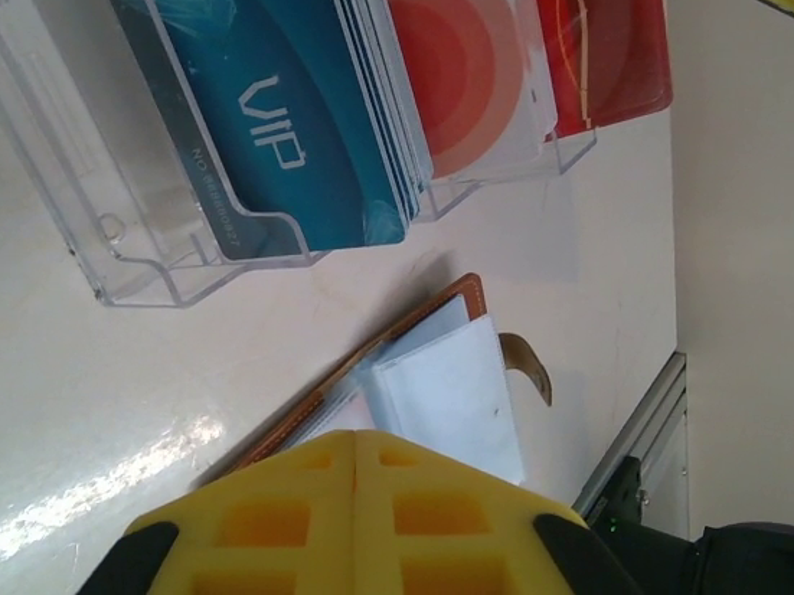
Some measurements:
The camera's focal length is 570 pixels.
end effector lateral offset to the red card near 605,20 (millimetres)	59 to the right
finger alignment to the teal card marked VIP near 275,92 (millimetres)	17 to the left / 49 up
remaining stroke from the fingertips to the teal card marked VIP near 275,92 (millimetres)	56
